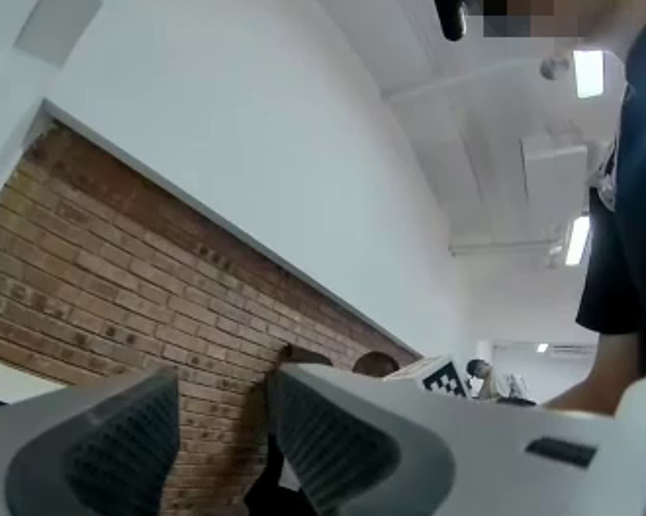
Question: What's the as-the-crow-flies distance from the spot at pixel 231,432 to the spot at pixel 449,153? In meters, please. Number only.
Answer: 2.743

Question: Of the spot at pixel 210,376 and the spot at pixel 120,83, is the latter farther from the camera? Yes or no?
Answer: No.

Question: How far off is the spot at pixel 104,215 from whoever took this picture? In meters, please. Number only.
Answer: 0.735

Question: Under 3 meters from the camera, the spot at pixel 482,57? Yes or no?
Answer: Yes.

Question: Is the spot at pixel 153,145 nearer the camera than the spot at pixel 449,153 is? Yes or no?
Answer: Yes.

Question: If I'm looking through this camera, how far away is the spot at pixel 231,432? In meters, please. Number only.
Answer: 1.184

